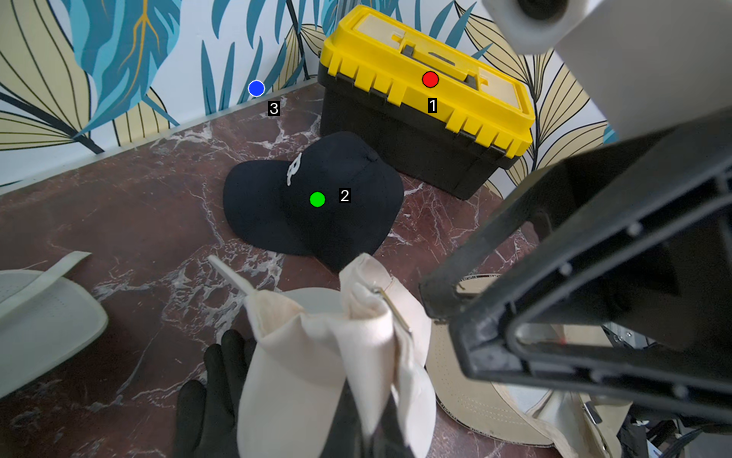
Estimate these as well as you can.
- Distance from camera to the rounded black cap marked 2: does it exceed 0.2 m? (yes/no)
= yes
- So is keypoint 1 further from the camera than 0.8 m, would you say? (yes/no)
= no
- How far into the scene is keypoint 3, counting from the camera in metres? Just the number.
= 0.535
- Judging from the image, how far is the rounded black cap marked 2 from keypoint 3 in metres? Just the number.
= 0.366
